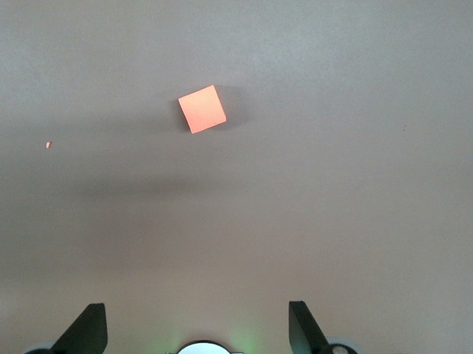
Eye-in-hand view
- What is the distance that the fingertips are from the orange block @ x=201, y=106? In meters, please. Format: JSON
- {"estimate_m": 0.394}
